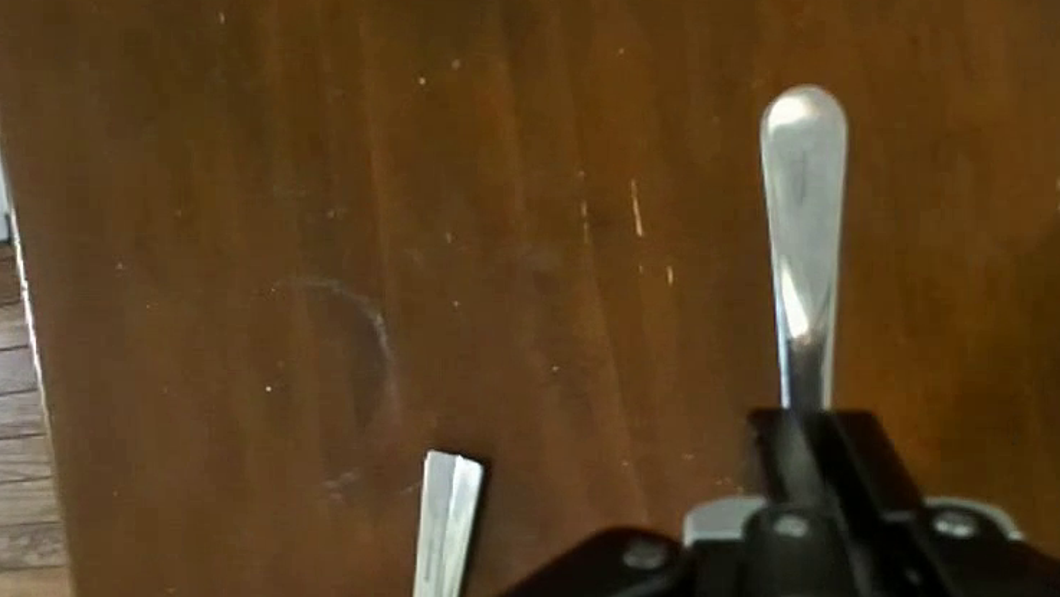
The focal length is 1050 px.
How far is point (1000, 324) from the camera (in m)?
0.27
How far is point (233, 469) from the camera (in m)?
0.34
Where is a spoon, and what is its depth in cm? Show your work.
Pixel: (804, 200)
Endpoints: (770, 248), (840, 248)
Apparent span = 840 − 770 = 70 px
True span ≈ 1.1 cm
Depth = focal length × true span ÷ apparent span = 1050 × 1.1 ÷ 70 = 16.5 cm
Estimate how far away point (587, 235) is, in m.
0.30
